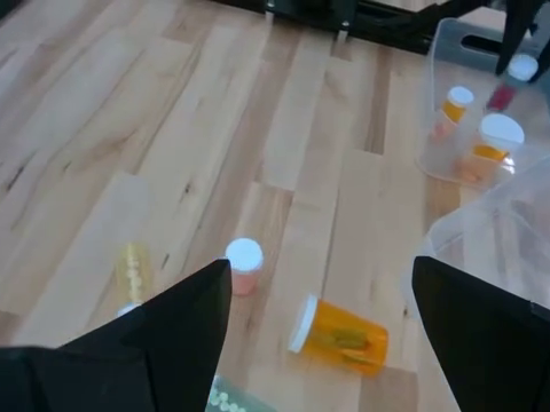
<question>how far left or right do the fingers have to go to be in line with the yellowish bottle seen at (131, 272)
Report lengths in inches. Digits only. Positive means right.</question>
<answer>-5.5</answer>
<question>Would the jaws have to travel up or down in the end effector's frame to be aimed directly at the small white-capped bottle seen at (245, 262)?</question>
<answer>down</answer>
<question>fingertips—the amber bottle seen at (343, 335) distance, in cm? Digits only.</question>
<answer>18.3</answer>
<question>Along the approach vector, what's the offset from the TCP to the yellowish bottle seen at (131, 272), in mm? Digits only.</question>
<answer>172</answer>
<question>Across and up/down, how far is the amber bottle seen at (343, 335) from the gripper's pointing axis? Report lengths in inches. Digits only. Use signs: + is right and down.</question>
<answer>(1.2, 5.0)</answer>
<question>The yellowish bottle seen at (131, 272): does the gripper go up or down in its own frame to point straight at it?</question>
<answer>down</answer>
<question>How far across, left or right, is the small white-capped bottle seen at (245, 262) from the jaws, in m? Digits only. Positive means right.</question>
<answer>-0.040</answer>
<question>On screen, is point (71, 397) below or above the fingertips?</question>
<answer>below</answer>
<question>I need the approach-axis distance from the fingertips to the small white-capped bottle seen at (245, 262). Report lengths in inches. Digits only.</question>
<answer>5.6</answer>
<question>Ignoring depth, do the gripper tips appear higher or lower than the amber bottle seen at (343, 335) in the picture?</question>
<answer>higher</answer>
